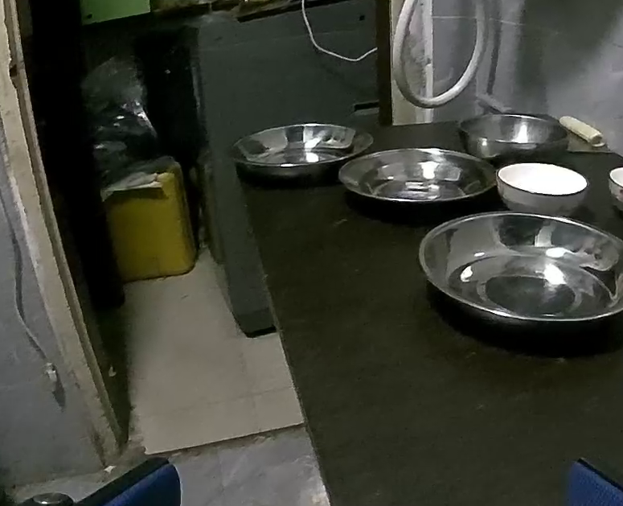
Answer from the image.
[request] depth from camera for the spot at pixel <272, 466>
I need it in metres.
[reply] 1.264m
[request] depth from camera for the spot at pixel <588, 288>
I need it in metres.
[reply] 0.411m
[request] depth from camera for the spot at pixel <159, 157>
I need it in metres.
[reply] 1.917m
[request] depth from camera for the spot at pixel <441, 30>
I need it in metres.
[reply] 1.017m
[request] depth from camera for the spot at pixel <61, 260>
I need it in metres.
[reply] 1.082m
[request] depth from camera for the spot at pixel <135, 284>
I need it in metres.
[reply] 2.004m
